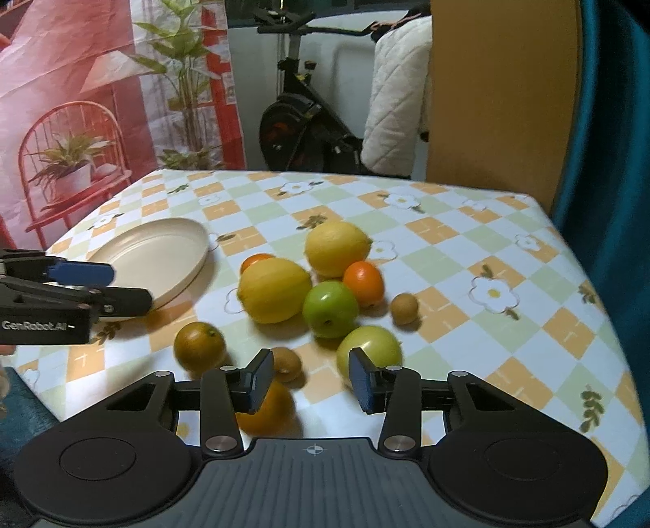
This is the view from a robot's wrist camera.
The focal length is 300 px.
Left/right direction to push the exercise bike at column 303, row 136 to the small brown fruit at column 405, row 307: right.
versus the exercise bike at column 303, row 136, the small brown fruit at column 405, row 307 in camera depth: closer
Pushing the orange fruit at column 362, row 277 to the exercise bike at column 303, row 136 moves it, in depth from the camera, farther
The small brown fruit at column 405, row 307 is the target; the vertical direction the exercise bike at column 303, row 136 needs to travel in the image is down.
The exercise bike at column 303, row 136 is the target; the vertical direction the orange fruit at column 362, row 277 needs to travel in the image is up.
